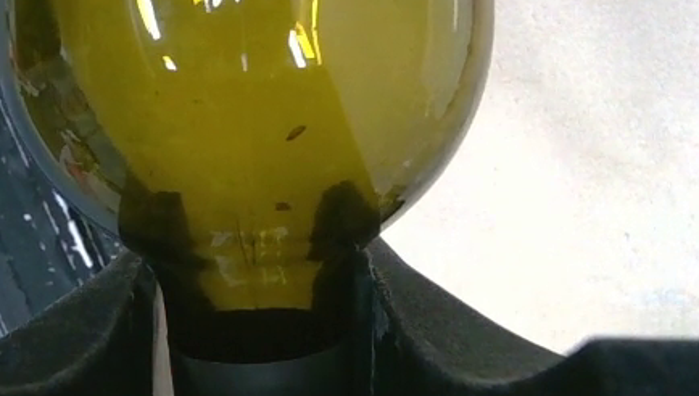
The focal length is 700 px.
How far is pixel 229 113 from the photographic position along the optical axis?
0.092m

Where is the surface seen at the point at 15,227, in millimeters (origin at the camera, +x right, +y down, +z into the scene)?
(-170, 15, 339)

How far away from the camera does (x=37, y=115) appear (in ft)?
0.328

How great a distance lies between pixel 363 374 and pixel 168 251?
0.034 meters

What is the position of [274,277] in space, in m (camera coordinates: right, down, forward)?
(-0.012, 0.012, 0.108)

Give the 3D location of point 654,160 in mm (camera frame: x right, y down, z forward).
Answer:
(137, -18, 335)

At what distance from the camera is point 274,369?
0.361 feet

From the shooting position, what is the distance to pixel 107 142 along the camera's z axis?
3.78 inches

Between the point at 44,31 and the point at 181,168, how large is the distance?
0.028 m

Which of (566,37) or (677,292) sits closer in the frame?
(566,37)

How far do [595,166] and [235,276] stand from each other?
0.265 m

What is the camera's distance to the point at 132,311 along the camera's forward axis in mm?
90

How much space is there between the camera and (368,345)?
10.0cm

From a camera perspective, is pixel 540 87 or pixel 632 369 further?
pixel 540 87

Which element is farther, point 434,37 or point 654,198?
point 654,198

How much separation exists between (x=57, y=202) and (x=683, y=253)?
0.991 feet

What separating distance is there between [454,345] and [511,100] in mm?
262

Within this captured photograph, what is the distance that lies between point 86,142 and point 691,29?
0.297 m

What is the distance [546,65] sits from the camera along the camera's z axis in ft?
1.060

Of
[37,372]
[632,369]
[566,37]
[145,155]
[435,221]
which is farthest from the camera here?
[435,221]

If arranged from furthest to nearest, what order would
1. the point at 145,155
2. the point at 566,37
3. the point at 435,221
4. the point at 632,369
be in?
the point at 435,221, the point at 566,37, the point at 145,155, the point at 632,369

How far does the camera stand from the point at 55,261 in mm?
345

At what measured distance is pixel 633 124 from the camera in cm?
33.1
